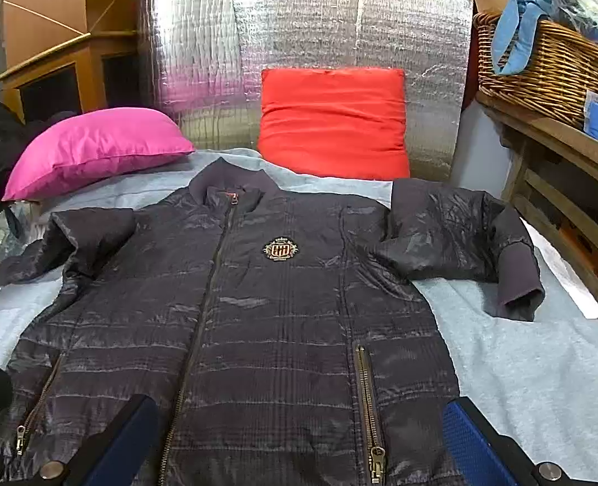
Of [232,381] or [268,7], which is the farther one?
[268,7]

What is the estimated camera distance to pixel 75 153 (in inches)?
21.15

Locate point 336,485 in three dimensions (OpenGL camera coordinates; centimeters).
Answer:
(3.0, -18.4, -21.4)

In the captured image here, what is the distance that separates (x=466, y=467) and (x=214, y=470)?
0.218 metres

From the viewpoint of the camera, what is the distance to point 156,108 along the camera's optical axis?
1.007 meters

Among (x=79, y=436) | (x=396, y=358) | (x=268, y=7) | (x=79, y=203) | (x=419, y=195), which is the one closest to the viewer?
(x=79, y=436)

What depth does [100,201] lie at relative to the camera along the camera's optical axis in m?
0.628

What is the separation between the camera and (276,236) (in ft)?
1.754

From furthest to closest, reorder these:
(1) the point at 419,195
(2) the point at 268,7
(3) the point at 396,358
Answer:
1. (2) the point at 268,7
2. (1) the point at 419,195
3. (3) the point at 396,358

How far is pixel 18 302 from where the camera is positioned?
16.85 inches

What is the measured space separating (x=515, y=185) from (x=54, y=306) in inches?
49.26

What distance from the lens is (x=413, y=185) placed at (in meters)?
0.507

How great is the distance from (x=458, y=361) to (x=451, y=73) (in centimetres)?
88.5

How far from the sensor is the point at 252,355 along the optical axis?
0.336m

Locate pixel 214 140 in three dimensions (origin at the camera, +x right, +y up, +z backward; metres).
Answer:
(-0.276, 0.346, -1.081)

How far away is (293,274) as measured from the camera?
458mm

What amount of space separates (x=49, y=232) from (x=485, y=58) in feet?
3.392

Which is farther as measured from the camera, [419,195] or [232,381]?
[419,195]

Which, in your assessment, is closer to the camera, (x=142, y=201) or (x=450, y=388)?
(x=450, y=388)

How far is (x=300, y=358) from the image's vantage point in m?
0.332

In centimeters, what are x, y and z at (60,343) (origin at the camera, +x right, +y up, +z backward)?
(-30.1, -11.5, -34.2)

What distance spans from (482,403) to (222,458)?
0.861 feet

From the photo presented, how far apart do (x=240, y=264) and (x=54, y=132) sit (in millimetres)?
489
